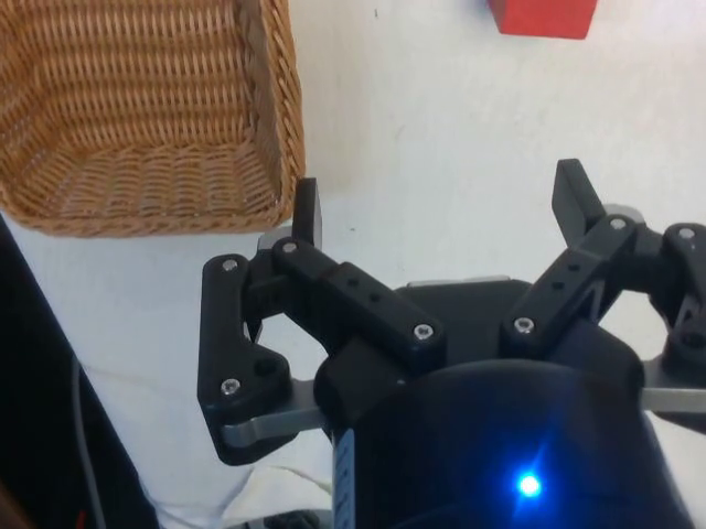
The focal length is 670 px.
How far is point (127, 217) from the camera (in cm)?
43.8
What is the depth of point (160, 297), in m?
0.578
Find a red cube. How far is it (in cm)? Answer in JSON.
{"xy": [565, 19], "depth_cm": 36.7}
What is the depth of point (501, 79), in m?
0.443
